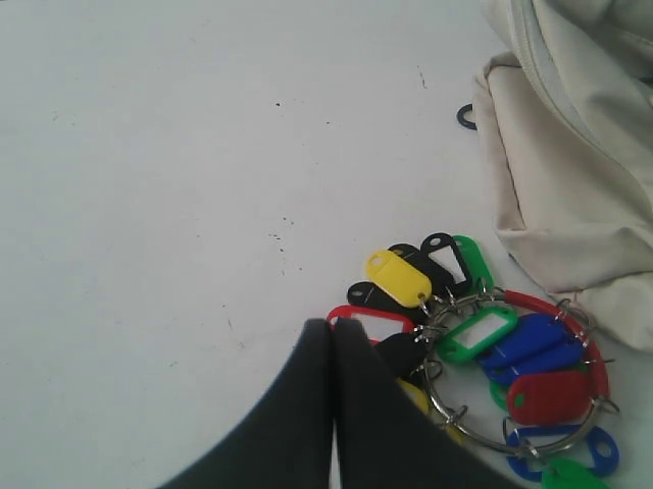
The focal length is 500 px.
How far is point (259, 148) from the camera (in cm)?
39.5
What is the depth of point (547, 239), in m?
0.265
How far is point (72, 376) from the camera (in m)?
0.261
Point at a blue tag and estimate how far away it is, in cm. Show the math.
Position in the image: (538, 331)
Edges: (478, 359), (558, 321)
Size in the image = √((558 − 478)² + (359 − 321)²) = 89 px
True size ≈ 4.6 cm
Depth = focal length × true size / size in the image = 500 × 4.6 / 89 = 25.8 cm
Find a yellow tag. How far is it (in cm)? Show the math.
Position in the image: (400, 280)
Edges: (387, 292), (409, 265)
Size in the image = √((409 − 387)² + (292 − 265)²) = 35 px
True size ≈ 2.0 cm
Depth = focal length × true size / size in the image = 500 × 2.0 / 35 = 28.6 cm
